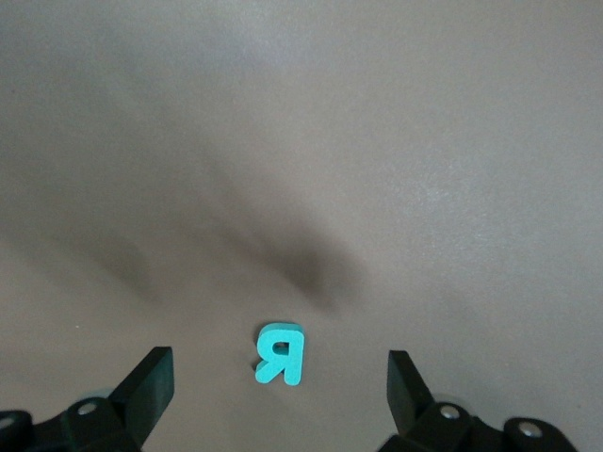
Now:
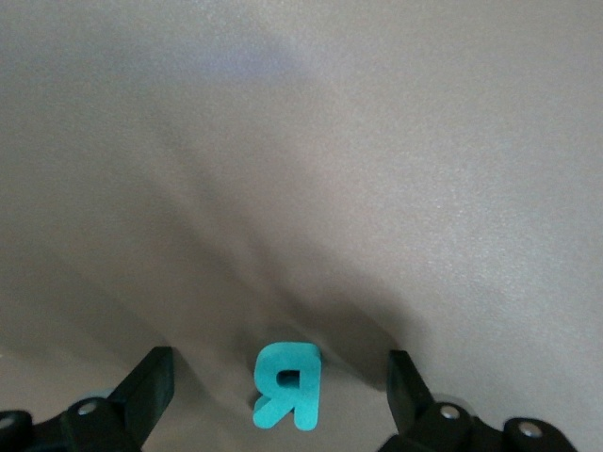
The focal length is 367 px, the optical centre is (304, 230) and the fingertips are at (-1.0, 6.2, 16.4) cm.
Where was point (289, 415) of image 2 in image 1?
[280, 374]
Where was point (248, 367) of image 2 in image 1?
[250, 337]
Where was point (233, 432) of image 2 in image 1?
[239, 386]
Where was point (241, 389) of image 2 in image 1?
[245, 353]
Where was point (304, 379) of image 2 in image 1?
[292, 349]
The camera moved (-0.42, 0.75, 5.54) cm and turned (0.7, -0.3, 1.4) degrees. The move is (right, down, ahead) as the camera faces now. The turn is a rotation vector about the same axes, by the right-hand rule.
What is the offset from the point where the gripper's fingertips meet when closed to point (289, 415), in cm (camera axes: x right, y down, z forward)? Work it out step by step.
Same point in image 1: (280, 374)
Lens distortion: small
Without the rotation = (280, 374) rotated by (-0.7, 0.3, -1.4) degrees = (285, 380)
Disparity in y = 380 - 415 = -35 px
Pixels from centre = 380 - 230 = 150 px
Depth = (focal length * move down - pixels from centre * move ahead) / disparity = (367 * 0.75 - 150 * 5.54) / (-35) = (275.25 - 831) / (-35) = -555.75 / (-35) = 15.9 cm
Right of the camera = (x - centre x) * depth / focal length = (289 - 304) * 15.9 / 367 = -0.6 cm
Down from the camera = (y - centre y) * depth / focal length = (415 - 230) * 15.9 / 367 = 8.0 cm
From the fingertips = (right, down, depth) - fingertips = (-0.6, 8.0, 15.9) - (-1.0, 6.2, 16.4) = (0.4, 1.8, -0.5) cm
Is that point where the fingertips would close? no
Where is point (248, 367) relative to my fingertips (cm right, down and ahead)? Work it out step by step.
Same point in image 1: (250, 337)
Lens distortion: small
Without the rotation = (250, 337) rotated by (-0.7, 0.3, -1.4) degrees = (254, 343)
Disparity in y = 343 - 367 = -24 px
Pixels from centre = 343 - 230 = 113 px
Depth = (focal length * move down - pixels from centre * move ahead) / disparity = (367 * 0.75 - 113 * 5.54) / (-24) = (275.25 - 626.02) / (-24) = -350.77 / (-24) = 14.6 cm
Right of the camera = (x - centre x) * depth / focal length = (248 - 304) * 14.6 / 367 = -2.2 cm
Down from the camera = (y - centre y) * depth / focal length = (367 - 230) * 14.6 / 367 = 5.5 cm
From the fingertips = (right, down, depth) - fingertips = (-2.2, 5.5, 14.6) - (-1.0, 6.2, 16.4) = (-1.2, -0.7, -1.8) cm
Is that point where the fingertips would close? yes
